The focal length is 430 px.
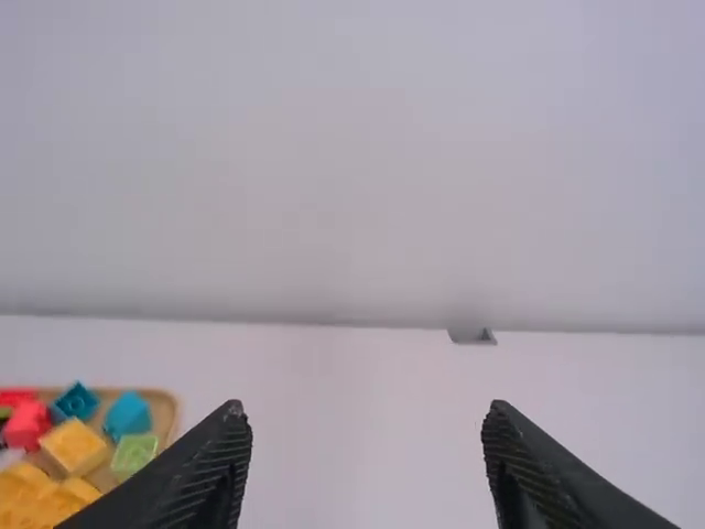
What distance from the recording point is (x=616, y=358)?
599 millimetres

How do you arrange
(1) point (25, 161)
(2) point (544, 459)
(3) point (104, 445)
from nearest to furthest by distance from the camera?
(2) point (544, 459) → (3) point (104, 445) → (1) point (25, 161)

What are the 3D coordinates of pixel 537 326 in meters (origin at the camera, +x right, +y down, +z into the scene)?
(0.269, 0.089, 0.659)

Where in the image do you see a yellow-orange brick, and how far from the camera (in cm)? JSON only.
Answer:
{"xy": [76, 447], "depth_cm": 37.0}

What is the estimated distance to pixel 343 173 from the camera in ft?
1.676

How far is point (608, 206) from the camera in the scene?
57.0cm

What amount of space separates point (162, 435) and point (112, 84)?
0.360 m

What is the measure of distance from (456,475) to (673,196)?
469 millimetres

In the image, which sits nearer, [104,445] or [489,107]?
[104,445]

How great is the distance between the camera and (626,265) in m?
0.621

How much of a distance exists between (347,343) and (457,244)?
0.644ft

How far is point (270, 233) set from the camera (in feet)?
1.768

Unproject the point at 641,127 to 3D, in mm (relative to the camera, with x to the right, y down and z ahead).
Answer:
(341, -173, 520)

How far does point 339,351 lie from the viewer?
1.809 ft

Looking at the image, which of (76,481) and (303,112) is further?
(303,112)

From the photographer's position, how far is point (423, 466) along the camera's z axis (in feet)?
1.380

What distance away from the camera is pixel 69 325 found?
531 millimetres

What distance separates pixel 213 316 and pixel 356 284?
0.202 m
